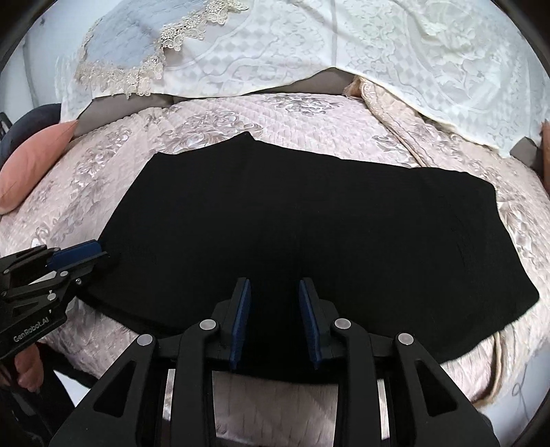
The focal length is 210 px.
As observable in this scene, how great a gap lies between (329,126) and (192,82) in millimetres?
409

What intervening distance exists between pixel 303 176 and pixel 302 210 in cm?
4.2

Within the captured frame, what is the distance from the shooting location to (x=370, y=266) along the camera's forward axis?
12.8 centimetres

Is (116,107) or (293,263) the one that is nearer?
(293,263)

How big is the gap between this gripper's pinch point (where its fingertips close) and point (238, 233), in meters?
0.049

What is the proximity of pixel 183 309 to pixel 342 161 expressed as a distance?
0.196 meters

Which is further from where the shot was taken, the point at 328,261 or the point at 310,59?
the point at 310,59

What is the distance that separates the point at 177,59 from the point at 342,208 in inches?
23.31

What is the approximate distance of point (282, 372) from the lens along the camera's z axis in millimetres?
102

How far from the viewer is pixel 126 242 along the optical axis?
0.505 ft

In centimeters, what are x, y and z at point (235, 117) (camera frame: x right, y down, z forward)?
(-6.7, -19.8, 33.3)

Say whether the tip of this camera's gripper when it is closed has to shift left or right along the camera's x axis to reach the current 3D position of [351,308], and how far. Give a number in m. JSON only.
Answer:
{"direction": "right", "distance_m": 0.045}

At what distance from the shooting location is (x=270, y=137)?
0.271 m

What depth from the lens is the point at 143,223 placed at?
0.166m

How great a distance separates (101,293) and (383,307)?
0.206 meters

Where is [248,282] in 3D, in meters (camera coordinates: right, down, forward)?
(-0.014, 0.028, 0.112)

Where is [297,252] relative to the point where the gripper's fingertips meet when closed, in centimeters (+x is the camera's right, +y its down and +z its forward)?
(1.5, -2.2, 1.2)

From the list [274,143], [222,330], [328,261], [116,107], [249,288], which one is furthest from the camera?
[116,107]

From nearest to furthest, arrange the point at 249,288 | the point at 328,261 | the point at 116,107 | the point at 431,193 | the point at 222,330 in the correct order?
the point at 222,330 < the point at 249,288 < the point at 328,261 < the point at 431,193 < the point at 116,107

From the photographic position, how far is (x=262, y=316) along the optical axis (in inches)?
4.67

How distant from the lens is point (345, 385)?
50 mm

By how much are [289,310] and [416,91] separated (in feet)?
1.893

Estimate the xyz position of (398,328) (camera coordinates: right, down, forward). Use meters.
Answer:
(0.075, 0.059, 0.101)

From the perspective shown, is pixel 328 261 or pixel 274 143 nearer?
pixel 328 261

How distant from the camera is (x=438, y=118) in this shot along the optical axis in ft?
1.141

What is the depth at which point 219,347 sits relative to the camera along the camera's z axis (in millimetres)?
68

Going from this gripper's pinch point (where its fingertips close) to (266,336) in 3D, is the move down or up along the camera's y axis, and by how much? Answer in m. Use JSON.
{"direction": "down", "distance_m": 0.024}
